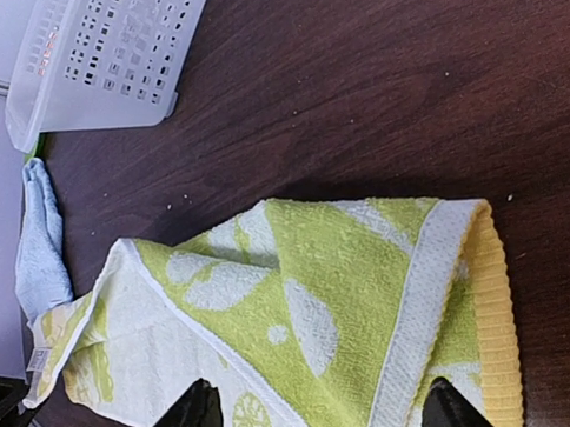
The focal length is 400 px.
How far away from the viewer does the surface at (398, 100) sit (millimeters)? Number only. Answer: 155
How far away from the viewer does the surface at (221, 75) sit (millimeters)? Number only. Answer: 245
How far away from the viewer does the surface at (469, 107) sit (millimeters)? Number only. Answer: 134
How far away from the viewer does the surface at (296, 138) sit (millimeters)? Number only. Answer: 194
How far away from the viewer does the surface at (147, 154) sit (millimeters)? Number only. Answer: 305
